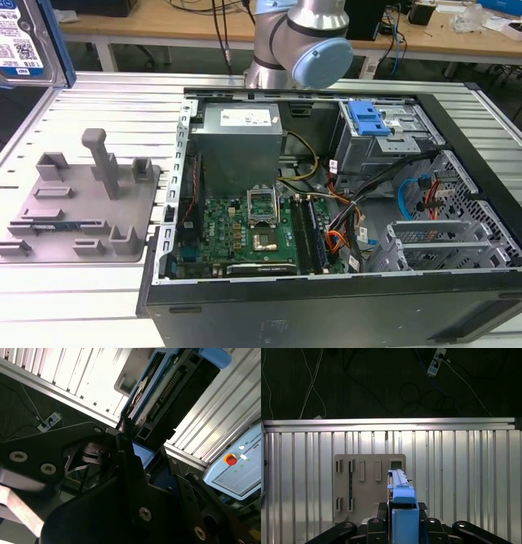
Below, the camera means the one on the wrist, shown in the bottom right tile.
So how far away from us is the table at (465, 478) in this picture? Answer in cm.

Depth: 47.3cm.

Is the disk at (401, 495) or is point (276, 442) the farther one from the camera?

Point (276, 442), it's more distant.

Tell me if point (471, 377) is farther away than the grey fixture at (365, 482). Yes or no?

yes

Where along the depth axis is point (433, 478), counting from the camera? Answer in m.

0.476m, roughly.

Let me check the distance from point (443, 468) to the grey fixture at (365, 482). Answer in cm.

roughly 23.1cm

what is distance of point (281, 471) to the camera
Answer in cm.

Somewhere near 47.9cm.

